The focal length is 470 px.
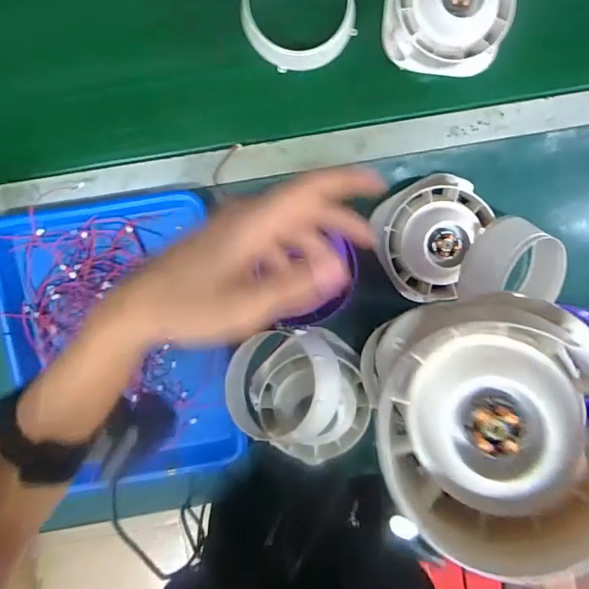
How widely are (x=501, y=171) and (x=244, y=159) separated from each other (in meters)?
0.313

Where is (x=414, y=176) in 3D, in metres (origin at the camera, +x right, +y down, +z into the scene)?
(0.148, -0.147, 0.551)

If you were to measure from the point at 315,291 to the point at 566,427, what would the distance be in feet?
0.501

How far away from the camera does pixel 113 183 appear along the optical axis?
0.547m

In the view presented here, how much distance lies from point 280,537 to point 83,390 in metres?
0.290

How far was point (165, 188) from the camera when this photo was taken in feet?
1.803

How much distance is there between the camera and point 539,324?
0.896ft

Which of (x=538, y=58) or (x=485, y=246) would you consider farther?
(x=538, y=58)

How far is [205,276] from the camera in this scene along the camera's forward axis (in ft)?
0.826

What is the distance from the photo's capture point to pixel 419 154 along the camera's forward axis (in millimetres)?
548

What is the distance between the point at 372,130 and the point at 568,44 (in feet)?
1.091

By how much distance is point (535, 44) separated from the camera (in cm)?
61.9

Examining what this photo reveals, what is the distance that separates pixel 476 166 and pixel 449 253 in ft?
0.417

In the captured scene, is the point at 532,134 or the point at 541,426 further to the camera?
the point at 532,134

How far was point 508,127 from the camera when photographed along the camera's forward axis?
1.734ft

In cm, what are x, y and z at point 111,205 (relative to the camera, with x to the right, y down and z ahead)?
(-20.9, -10.9, 55.6)

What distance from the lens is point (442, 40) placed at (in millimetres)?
479

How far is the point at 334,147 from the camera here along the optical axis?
1.787ft

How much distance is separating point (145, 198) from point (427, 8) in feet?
1.252

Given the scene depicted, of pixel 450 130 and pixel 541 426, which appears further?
pixel 450 130

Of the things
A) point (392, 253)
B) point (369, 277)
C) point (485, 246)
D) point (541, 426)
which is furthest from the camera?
point (369, 277)

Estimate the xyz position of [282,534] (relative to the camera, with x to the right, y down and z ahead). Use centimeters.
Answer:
(-0.8, 22.7, 50.6)

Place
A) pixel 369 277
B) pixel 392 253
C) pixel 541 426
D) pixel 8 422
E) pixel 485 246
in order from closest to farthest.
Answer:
1. pixel 541 426
2. pixel 8 422
3. pixel 485 246
4. pixel 392 253
5. pixel 369 277
